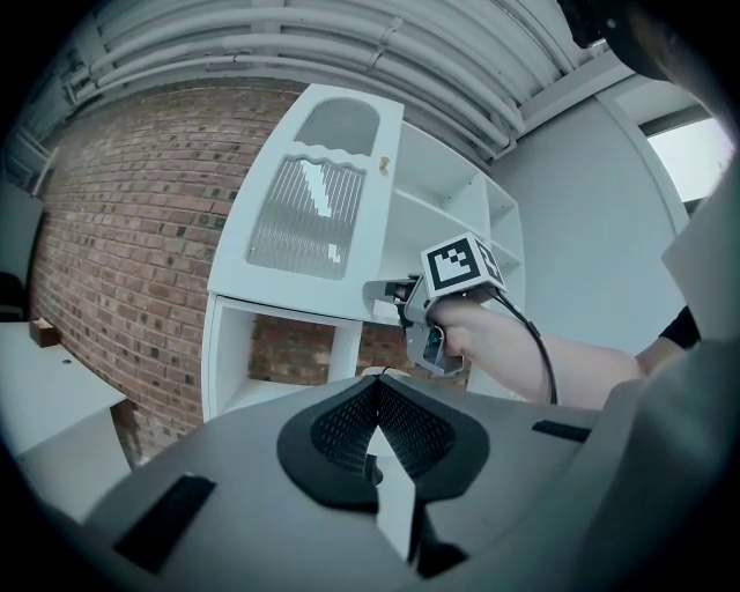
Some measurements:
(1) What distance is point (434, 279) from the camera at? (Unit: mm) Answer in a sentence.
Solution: It's 187 millimeters away.
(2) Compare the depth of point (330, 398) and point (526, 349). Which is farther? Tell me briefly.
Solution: Point (526, 349), by depth.
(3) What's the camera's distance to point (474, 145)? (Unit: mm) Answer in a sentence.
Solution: The camera is 1135 millimeters from point (474, 145).
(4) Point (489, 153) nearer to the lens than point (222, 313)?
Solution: nope
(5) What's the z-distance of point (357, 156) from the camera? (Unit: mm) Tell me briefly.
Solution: About 353 millimeters.
